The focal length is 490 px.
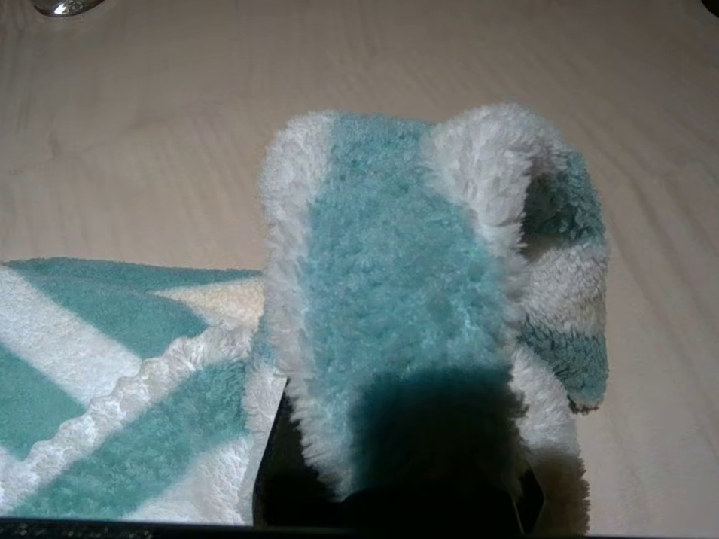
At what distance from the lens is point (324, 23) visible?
306 mm

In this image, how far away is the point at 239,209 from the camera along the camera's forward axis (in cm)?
24.6

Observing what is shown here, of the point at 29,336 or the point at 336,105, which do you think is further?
the point at 336,105

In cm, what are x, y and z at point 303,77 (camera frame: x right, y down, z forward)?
(-3.4, -11.3, 28.6)

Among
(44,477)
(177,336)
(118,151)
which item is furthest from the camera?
(118,151)

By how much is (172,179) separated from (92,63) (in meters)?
0.12

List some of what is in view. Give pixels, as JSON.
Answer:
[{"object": "striped teal-and-white cloth", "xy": [400, 278]}]

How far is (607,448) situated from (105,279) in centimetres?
22.8

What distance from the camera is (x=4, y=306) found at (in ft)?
0.65

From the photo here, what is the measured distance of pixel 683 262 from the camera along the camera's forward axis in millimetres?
224

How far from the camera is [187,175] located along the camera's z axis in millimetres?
257

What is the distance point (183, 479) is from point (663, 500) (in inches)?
6.75

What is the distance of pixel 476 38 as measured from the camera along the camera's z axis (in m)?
0.29

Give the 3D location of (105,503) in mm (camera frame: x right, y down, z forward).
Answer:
(-85, 78, 155)

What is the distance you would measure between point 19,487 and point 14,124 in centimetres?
22.8

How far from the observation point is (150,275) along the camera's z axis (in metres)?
0.22

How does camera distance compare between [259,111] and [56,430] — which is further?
[259,111]

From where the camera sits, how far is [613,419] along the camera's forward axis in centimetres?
19.5
